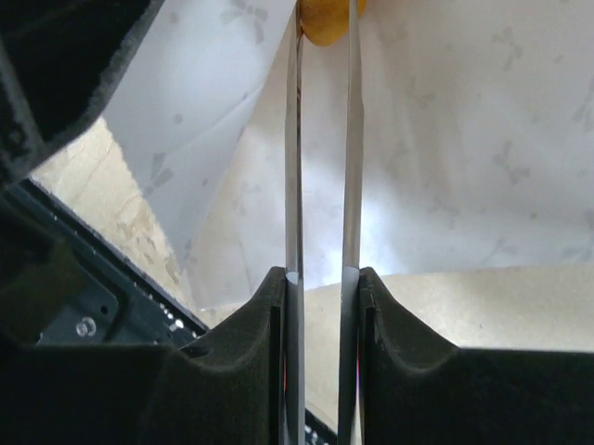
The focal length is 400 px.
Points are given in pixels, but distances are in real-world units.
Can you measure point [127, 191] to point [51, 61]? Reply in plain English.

About 23.7cm, straight-line.

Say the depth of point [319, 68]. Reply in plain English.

I'd say 21.5cm.

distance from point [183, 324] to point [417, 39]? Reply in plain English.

roughly 22.7cm

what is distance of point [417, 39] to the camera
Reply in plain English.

Depth: 19.3cm.

